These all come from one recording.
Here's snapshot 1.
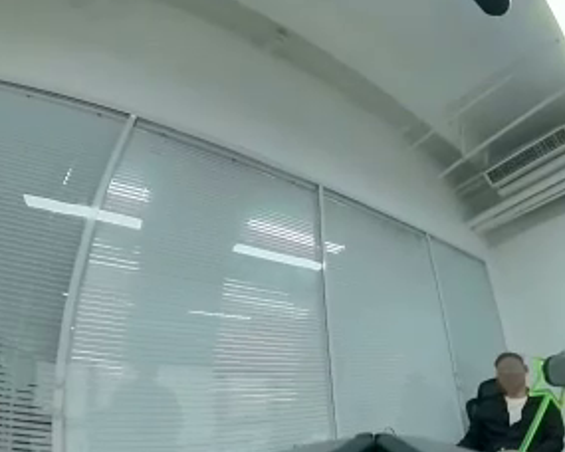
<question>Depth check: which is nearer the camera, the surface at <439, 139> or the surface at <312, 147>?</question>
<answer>The surface at <312, 147>.</answer>
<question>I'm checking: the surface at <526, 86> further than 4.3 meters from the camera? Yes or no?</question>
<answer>No.</answer>
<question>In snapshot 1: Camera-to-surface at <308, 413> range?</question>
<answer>1.13 meters.</answer>
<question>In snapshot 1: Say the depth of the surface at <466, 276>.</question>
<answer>2.32 meters.</answer>
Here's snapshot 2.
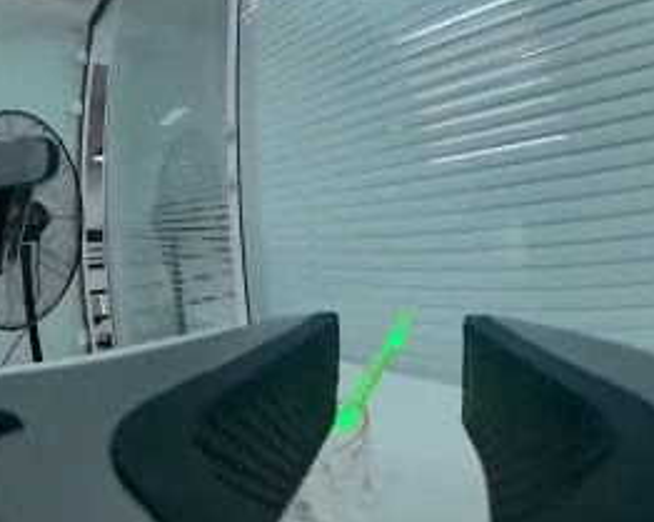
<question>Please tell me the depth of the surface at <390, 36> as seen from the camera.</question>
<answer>0.44 meters.</answer>
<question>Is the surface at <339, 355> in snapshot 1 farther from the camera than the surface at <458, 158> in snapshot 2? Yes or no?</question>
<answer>Yes.</answer>
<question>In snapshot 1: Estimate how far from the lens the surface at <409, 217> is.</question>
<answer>2.23 meters.</answer>
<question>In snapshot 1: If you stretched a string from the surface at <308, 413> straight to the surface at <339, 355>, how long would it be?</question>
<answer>0.32 meters.</answer>
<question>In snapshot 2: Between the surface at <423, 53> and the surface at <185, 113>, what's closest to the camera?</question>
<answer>The surface at <423, 53>.</answer>
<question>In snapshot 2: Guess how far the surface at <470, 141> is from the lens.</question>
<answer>0.39 meters.</answer>
